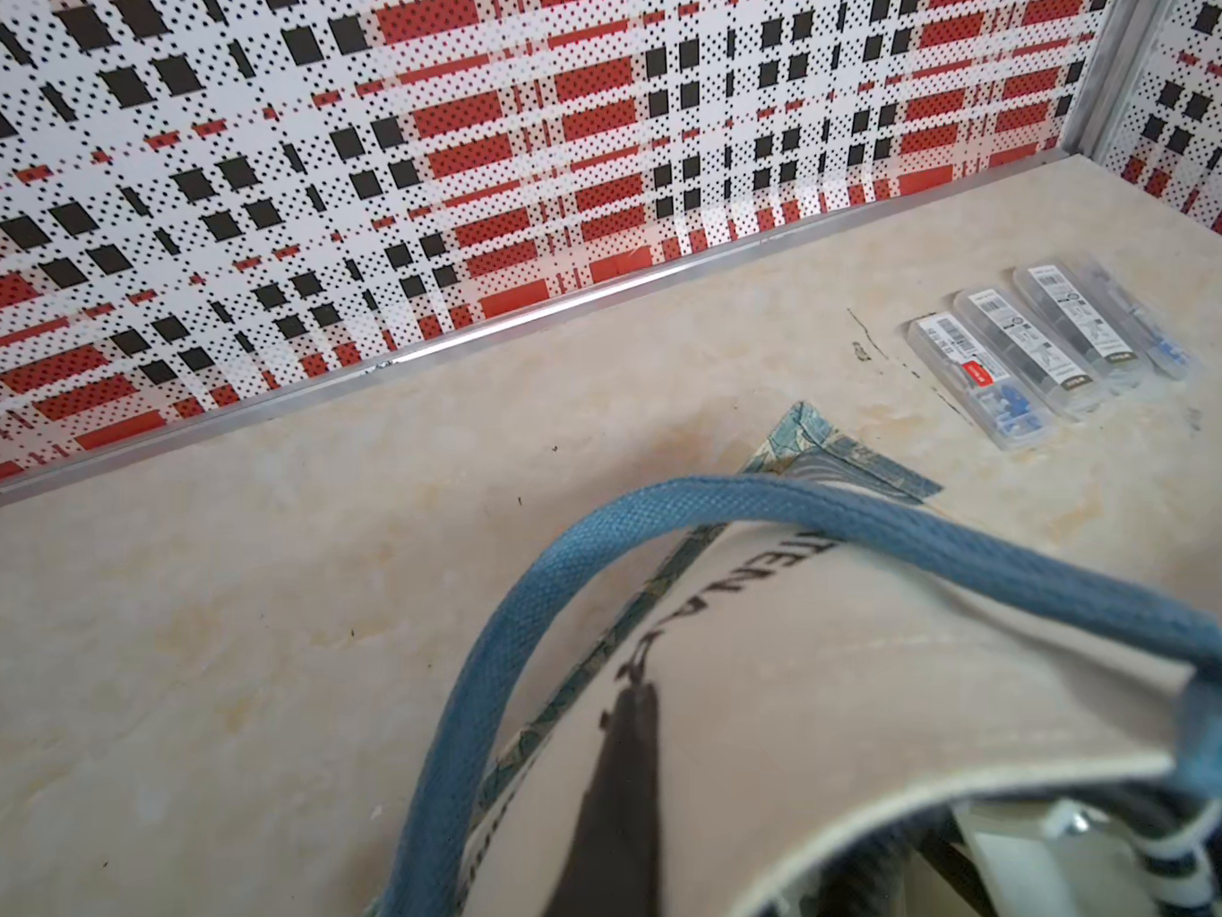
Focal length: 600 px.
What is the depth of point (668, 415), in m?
0.488
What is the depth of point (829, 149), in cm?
64.0
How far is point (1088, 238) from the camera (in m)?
0.588
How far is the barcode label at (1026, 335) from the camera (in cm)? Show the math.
Real span ~ 10.7 cm
Edge pixels: (979, 291), (1079, 385)
Span in pixels = sqrt((1079 - 979)**2 + (385 - 291)**2) = 137 px
Distance = focal length * real span / span in pixels = 600 * 10.7 / 137 = 46.9 cm
